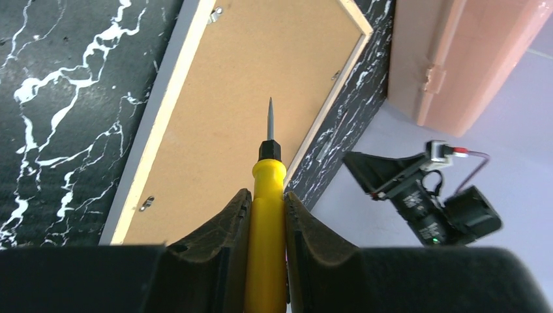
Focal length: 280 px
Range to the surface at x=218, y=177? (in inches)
Depth: 15.8 inches.

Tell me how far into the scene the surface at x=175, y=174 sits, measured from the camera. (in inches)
It's roughly 13.2 inches from the lens.

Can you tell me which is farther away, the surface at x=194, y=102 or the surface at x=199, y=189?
Probably the surface at x=199, y=189.

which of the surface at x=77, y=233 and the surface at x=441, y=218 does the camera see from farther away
Farther: the surface at x=441, y=218

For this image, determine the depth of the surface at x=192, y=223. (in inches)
Maybe 16.5 inches.

